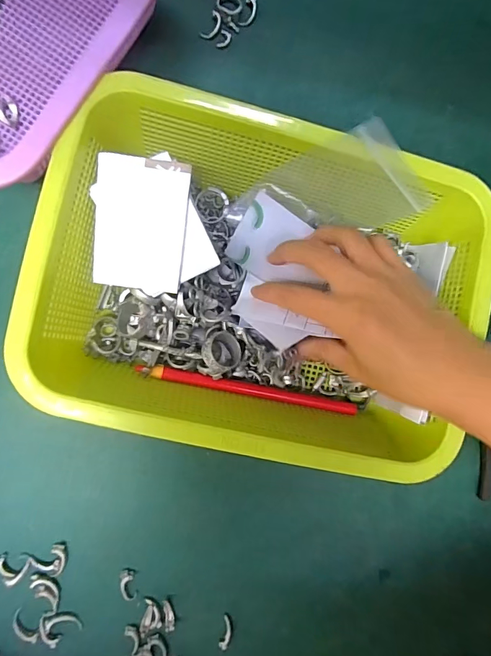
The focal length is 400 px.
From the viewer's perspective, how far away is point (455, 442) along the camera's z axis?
240 mm

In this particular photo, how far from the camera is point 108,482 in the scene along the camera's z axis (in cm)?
29.0

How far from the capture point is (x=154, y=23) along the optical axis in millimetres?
298

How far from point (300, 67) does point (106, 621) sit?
1.423 feet

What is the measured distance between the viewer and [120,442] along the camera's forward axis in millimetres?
292

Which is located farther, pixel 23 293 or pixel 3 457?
pixel 3 457

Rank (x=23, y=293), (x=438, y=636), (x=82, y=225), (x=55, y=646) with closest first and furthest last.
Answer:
(x=23, y=293) < (x=82, y=225) < (x=55, y=646) < (x=438, y=636)

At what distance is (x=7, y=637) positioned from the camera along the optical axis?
10.59 inches

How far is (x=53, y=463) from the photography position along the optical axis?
0.284 m

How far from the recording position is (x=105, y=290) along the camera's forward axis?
0.277 meters

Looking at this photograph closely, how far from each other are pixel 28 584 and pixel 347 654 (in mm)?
238

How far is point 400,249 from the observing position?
291mm

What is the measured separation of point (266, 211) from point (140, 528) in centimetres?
24.3

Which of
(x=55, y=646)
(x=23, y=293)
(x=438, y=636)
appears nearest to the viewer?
(x=23, y=293)

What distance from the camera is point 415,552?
0.314 m

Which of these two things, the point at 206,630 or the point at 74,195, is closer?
the point at 74,195

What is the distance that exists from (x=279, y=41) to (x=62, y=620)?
0.455 m

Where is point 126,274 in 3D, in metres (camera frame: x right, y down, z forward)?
(-0.075, -0.034, 0.254)

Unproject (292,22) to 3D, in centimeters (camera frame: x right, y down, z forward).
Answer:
(3.7, -24.3, 31.4)

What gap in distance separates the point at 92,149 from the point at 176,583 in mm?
295

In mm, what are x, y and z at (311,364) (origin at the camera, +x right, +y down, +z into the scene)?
(50, 28, 304)

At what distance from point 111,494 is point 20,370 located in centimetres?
12.7

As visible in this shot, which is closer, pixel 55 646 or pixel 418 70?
pixel 55 646
